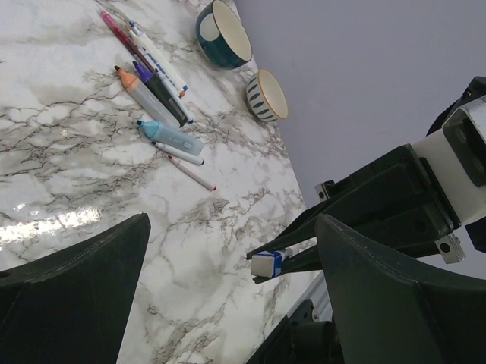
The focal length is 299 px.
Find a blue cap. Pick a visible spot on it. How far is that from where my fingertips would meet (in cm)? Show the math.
Where the fingertips would meet: pixel (232, 223), depth: about 14.9 cm
Blue cap: pixel (269, 262), depth: about 20.2 cm
Ahead = object depth - fingertip depth = 20.2 - 14.9 = 5.3 cm
Right of the fingertips: about 2.3 cm
Down from the fingertips: about 3.4 cm
Straight-line distance = sqrt(ahead^2 + right^2 + down^2) = sqrt(5.3^2 + 2.3^2 + 3.4^2) = 6.7 cm
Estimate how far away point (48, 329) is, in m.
0.074
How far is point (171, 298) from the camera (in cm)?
32.0
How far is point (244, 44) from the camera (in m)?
0.540
